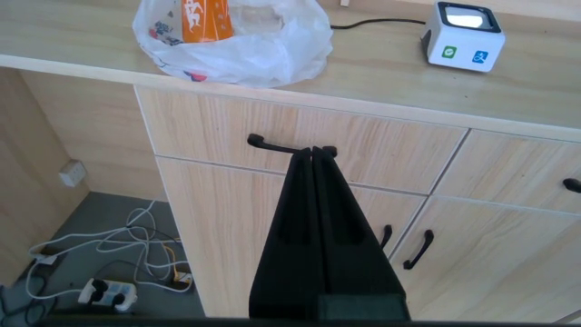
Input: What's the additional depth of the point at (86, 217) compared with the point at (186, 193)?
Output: Approx. 761 mm
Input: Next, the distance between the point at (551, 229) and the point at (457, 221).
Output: Approx. 145 mm
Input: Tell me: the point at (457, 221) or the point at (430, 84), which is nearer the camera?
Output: The point at (430, 84)
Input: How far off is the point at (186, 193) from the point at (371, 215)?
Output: Approx. 335 mm
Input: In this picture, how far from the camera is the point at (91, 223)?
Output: Approx. 1299 mm
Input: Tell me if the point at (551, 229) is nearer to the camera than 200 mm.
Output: No
